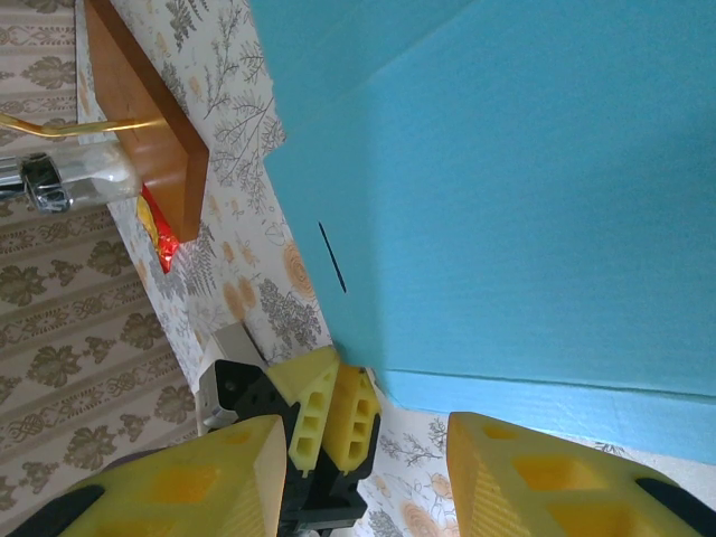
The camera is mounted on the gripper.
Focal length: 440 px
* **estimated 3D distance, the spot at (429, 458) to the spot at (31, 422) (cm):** 68
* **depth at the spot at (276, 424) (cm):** 9
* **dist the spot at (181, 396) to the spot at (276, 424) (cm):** 77
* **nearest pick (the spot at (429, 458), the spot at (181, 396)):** spot at (429, 458)
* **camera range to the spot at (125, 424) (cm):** 71
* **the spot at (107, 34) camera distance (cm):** 38
